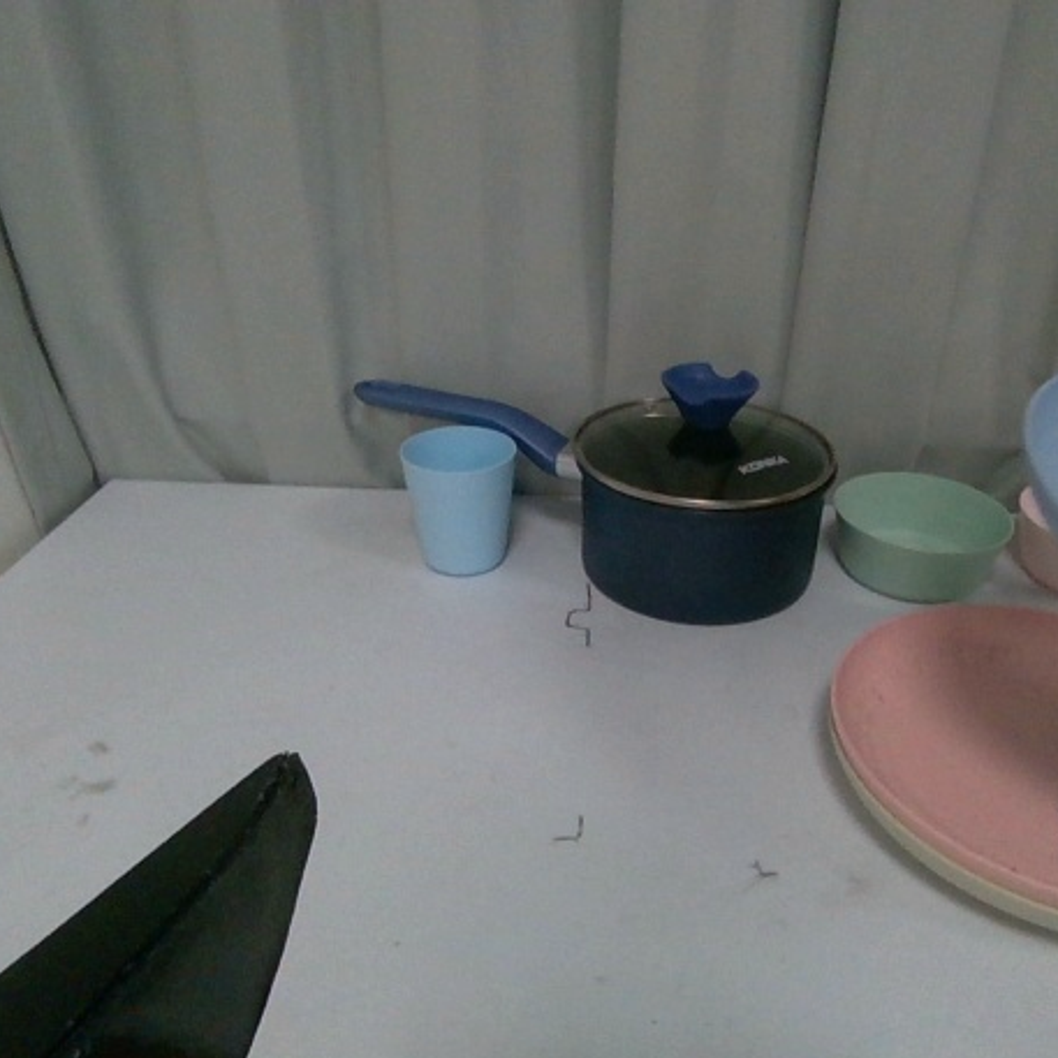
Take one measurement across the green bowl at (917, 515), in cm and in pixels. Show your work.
Physical size: about 11.6 cm
Edge pixels: (834, 537), (1010, 537)
Size in the image = 1010 - 834 = 176 px
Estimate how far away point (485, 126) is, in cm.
56.3
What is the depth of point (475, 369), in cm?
66.3
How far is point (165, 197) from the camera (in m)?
0.606
